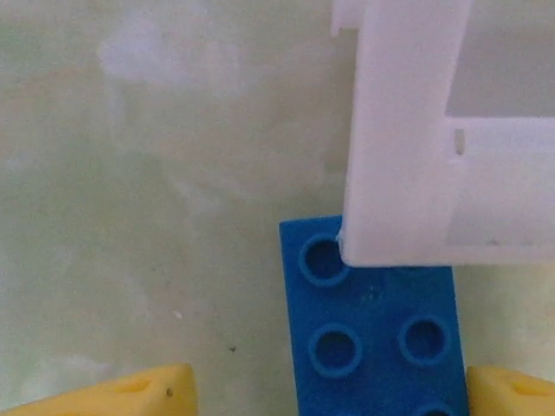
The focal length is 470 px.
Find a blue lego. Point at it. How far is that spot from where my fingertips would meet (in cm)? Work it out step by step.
Where the fingertips would meet: at (328, 359), depth ~ 9.5 cm
Blue lego: at (376, 351), depth ~ 8.5 cm
Forward = object depth - fingertip depth = 8.5 - 9.5 = -1.0 cm
Right of the fingertips ~ 0.9 cm
Down from the fingertips ~ -0.5 cm
Straight-line distance = sqrt(forward**2 + right**2 + down**2) = sqrt((-1.0)**2 + 0.9**2 + (-0.5)**2) = 1.4 cm
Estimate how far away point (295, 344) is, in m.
0.09
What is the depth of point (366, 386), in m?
0.09
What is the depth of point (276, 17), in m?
0.11
